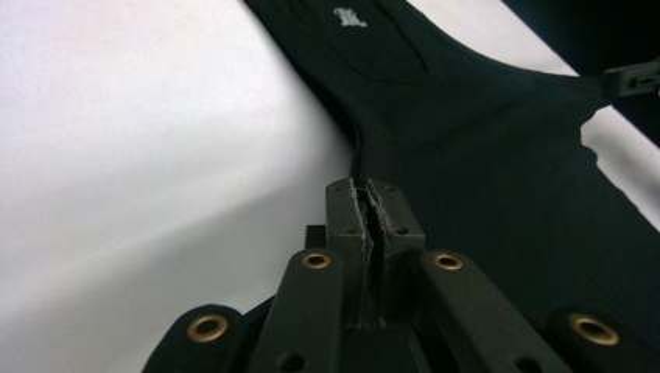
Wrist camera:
How far away does the spot at pixel [125, 84] sit from the point where this was shot?
About 16.9cm
How far away does the spot at pixel [200, 167] sit from the point where this was shot?
About 16.2cm
How far away does the spot at pixel [470, 202] sit from the point where this was shot?
About 23.2cm
How far away does the spot at pixel [8, 153] sit from the point where this was shot?
About 13.0cm
How far away does the spot at pixel [635, 195] sit from the point where this was shot?
About 36.6cm
How far away does the spot at pixel [477, 75] sit from the point where this was shot?
About 31.4cm
